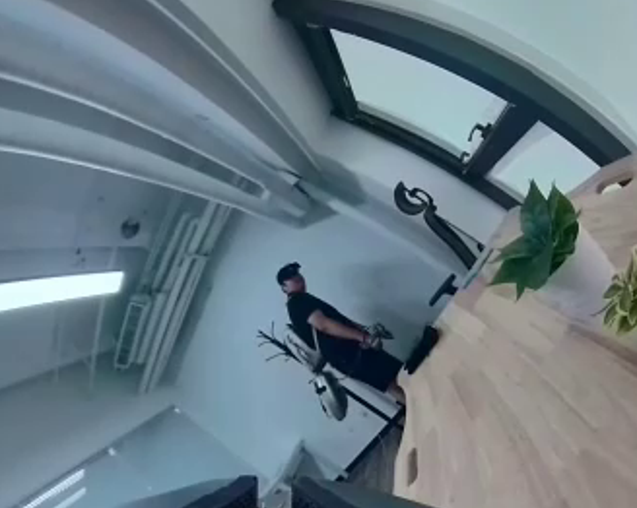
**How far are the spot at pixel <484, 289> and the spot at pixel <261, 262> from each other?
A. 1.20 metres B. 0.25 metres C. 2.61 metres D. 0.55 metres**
C. 2.61 metres

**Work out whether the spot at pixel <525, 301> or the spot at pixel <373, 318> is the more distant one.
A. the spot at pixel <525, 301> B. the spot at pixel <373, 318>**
B. the spot at pixel <373, 318>

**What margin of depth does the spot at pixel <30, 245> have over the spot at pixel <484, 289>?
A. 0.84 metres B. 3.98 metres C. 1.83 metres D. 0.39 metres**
A. 0.84 metres

